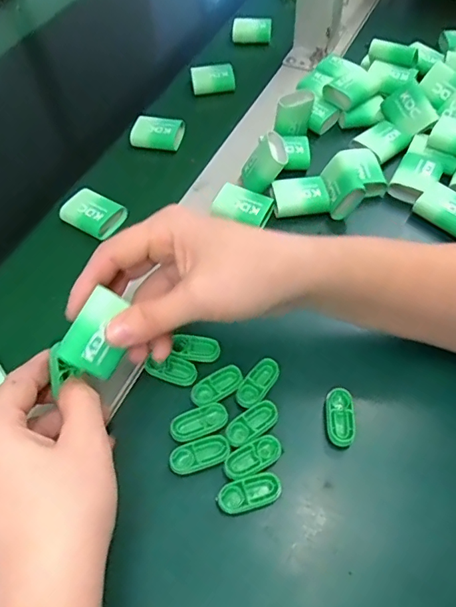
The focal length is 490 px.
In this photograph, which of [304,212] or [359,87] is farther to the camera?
[359,87]

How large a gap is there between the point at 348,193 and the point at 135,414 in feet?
0.73

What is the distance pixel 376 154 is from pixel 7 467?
1.175ft

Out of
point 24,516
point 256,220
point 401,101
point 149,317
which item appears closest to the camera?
point 24,516

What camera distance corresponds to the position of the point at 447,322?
0.889ft

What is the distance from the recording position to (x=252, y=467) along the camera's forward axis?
271mm

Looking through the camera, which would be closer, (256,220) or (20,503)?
(20,503)

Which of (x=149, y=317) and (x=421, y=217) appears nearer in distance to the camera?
(x=149, y=317)

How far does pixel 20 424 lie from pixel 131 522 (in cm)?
9.0

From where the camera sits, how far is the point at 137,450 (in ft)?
0.93

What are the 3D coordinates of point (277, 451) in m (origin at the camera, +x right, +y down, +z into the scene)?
(0.028, 0.085, 0.277)

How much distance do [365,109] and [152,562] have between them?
39.8 cm

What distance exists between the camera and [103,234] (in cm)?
38.4

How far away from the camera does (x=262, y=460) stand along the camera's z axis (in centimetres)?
27.3

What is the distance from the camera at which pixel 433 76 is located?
438mm

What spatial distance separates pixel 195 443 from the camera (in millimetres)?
280

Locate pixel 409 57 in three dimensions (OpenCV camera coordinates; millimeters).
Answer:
(163, -222, 438)

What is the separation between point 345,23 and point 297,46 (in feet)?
0.28

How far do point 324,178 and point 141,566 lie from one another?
0.30m

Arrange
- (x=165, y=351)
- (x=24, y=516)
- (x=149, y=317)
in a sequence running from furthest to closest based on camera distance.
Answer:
(x=165, y=351), (x=149, y=317), (x=24, y=516)

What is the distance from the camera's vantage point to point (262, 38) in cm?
54.0

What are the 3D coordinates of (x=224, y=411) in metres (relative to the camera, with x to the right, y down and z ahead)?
(-0.002, 0.064, 0.288)

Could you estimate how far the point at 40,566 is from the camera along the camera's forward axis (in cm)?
18.0
